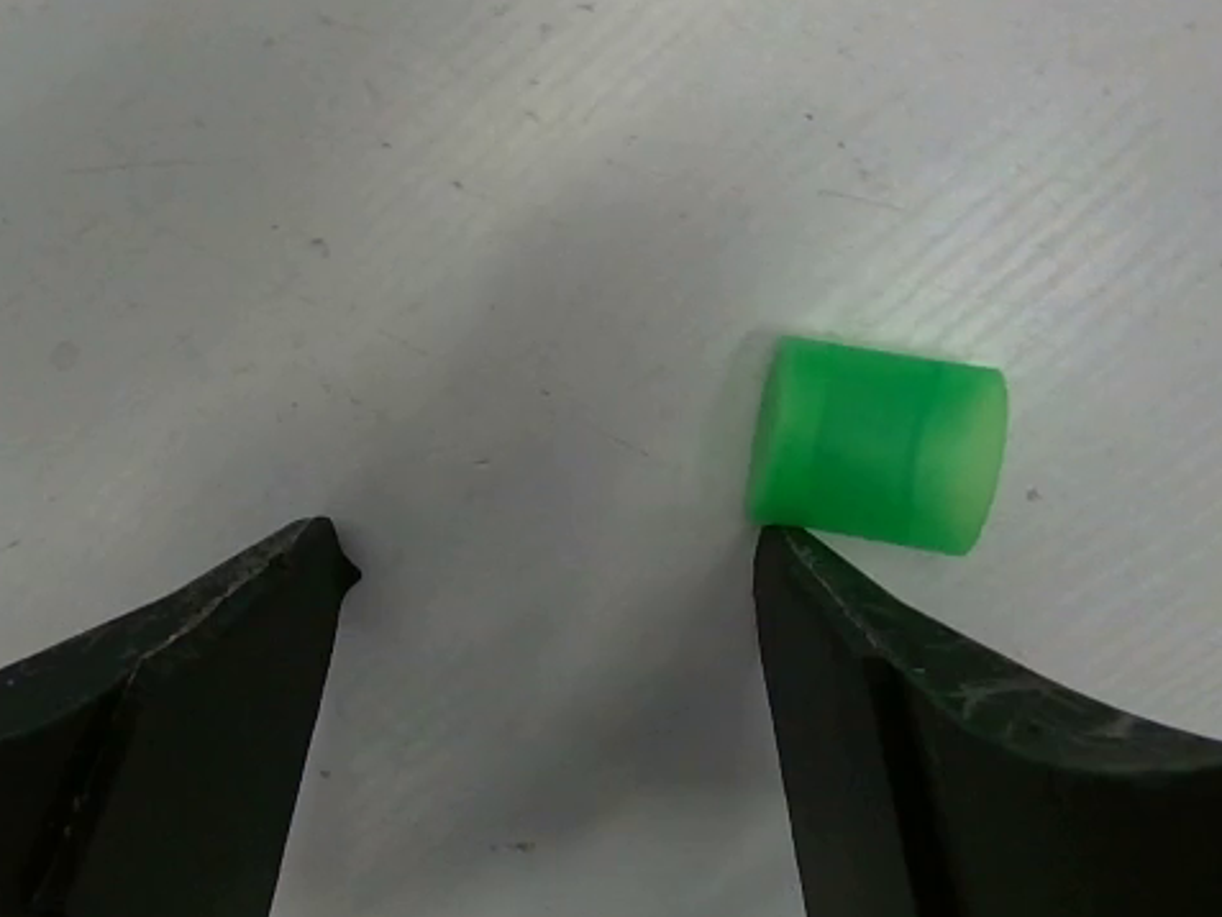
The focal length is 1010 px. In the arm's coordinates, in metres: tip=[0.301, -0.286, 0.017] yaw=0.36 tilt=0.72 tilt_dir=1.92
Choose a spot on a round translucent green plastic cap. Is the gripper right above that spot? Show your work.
Round translucent green plastic cap: at (879, 446)
Spot straight below the gripper: (542, 540)
Gap right in the picture ~ 0.045 m
Gap up in the picture ~ 0.017 m
Picture right, in the arm's axes = (cos(yaw), sin(yaw)) = (cos(0.36), sin(0.36)) = (0.936, 0.352)
Picture up, in the arm's axes = (-sin(yaw), cos(yaw)) = (-0.352, 0.936)
Move = gap right * picture right + gap up * picture up = 0.045 * (0.936, 0.352) + 0.017 * (-0.352, 0.936) = (0.036, 0.032) m
Target = tip + move = (0.301, -0.286) + (0.036, 0.032) = (0.337, -0.254) m
Distance to move = sqrt(0.036**2 + 0.032**2) = 0.048 m
Lined up (within 0.02 m)? 0.048 >= 0.02, so no
